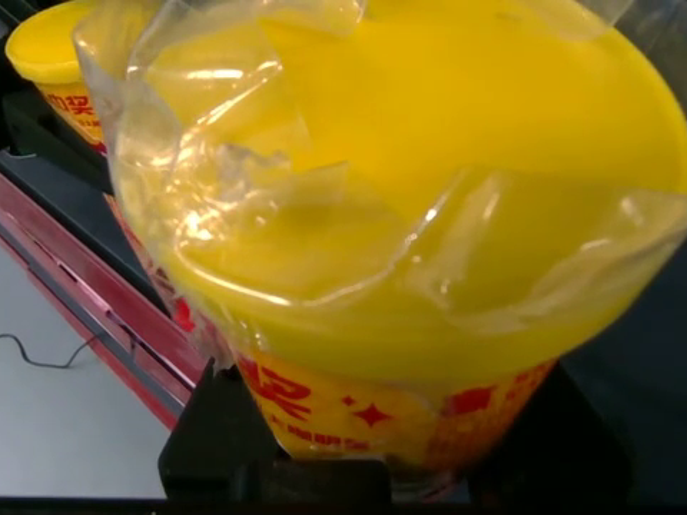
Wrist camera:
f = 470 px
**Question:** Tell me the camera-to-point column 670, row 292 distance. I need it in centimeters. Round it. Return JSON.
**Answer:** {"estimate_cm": 33}

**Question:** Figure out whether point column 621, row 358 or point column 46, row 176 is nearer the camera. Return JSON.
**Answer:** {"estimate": "point column 621, row 358"}

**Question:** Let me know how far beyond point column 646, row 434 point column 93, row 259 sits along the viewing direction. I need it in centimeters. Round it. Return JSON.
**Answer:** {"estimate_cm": 12}

